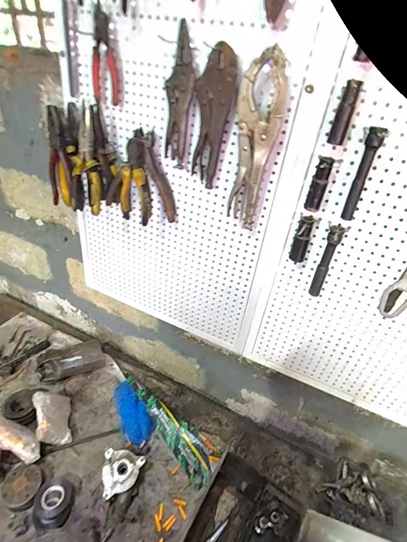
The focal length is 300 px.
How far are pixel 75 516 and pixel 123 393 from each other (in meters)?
0.292

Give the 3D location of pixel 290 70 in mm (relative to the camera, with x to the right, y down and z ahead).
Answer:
(126, -292, 438)

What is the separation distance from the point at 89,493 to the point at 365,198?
837mm

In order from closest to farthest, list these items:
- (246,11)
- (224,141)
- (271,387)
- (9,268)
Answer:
(246,11) < (224,141) < (271,387) < (9,268)

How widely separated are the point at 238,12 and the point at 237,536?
36.15 inches

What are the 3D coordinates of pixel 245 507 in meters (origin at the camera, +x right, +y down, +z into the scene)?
(0.092, 0.514, 0.653)

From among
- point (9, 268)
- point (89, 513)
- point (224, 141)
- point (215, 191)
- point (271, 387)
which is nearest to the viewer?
point (224, 141)

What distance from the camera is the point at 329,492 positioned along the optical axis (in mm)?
729

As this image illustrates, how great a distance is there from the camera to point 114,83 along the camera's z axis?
557 mm

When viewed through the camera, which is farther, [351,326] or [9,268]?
[9,268]

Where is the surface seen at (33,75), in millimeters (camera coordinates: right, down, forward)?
(-371, -428, 659)

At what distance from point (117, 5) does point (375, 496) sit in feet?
3.734

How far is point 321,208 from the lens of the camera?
50.2cm

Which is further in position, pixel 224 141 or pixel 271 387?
pixel 271 387

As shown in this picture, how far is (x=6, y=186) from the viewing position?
0.928m

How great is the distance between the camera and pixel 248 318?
0.690m

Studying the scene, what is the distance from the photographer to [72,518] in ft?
2.130

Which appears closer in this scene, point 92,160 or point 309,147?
point 309,147

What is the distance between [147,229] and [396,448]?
80.9 cm

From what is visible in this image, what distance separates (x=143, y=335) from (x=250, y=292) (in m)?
0.457

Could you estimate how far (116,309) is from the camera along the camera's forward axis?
945mm

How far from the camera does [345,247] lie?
0.516 meters

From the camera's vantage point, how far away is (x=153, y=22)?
49.6cm
